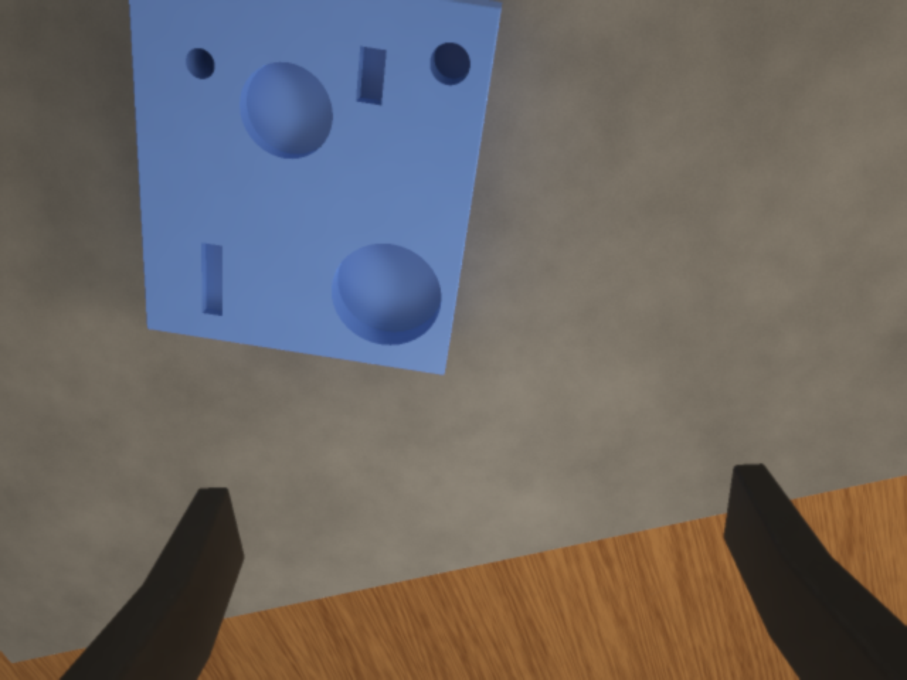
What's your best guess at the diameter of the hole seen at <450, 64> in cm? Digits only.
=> 1.5
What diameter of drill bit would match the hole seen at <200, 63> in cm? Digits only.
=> 1.1
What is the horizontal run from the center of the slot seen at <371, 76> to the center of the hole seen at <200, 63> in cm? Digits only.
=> 6.7
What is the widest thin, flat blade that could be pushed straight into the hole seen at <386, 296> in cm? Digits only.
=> 4.9
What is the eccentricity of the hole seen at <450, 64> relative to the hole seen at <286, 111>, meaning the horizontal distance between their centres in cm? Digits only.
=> 6.7
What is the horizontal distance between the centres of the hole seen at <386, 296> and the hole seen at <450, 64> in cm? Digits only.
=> 10.1
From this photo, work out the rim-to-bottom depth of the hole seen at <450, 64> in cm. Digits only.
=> 1.9
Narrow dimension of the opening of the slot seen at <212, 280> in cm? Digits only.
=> 0.9
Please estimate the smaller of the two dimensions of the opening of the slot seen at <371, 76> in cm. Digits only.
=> 1.0
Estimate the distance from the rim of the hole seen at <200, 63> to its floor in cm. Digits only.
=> 1.9
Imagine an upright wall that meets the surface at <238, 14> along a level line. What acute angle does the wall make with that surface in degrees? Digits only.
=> 90
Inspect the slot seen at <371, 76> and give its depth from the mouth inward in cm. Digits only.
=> 0.9
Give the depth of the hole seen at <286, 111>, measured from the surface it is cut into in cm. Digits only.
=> 0.9
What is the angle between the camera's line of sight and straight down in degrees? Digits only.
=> 27
